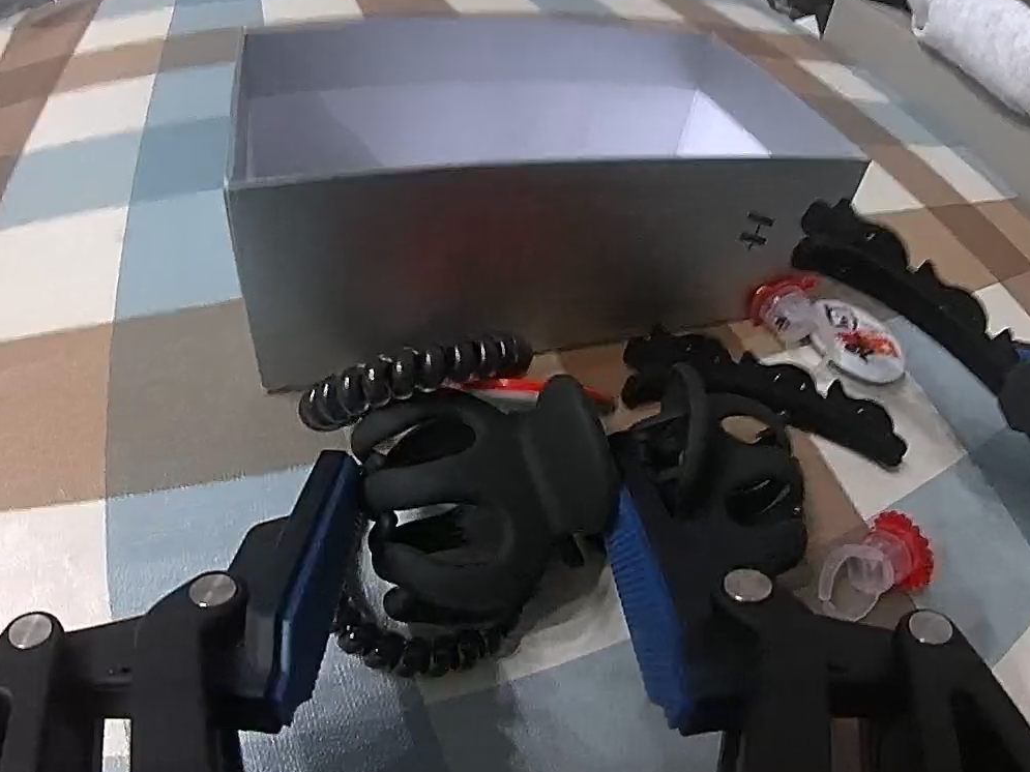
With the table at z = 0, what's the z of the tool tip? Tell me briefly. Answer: The tips are 2.1 cm up.
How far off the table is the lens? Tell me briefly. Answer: The camera is at 13.6 cm.
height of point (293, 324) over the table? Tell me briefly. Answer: Its height is 2.6 cm.
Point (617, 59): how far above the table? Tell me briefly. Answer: It's 4.9 cm up.
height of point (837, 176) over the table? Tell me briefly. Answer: It's 5.7 cm up.
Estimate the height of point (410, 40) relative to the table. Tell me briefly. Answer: It's 5.8 cm up.
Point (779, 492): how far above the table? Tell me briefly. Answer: It's 2.3 cm up.
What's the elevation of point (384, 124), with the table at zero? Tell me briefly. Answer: Its height is 2.6 cm.
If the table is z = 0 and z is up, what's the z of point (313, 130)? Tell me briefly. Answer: Its height is 2.7 cm.
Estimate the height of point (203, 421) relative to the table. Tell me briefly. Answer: It's 0.0 cm up.
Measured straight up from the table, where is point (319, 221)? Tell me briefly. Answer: It's 5.6 cm up.
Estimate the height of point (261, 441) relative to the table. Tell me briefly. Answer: It's 0.0 cm up.
